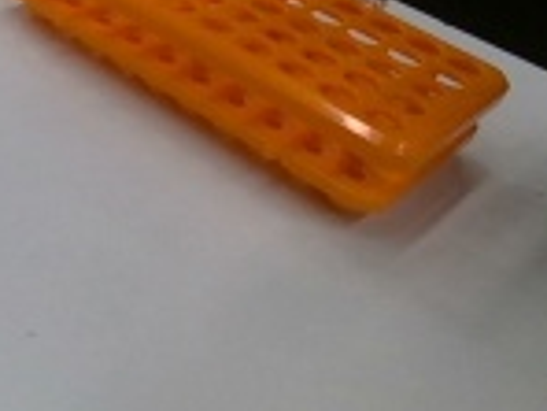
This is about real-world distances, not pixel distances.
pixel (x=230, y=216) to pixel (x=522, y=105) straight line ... 251 millimetres.
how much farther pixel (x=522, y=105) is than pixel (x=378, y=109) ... 166 millimetres.
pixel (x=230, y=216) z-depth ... 351 millimetres.
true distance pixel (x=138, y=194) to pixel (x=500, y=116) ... 254 millimetres.
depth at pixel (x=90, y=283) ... 291 millimetres.
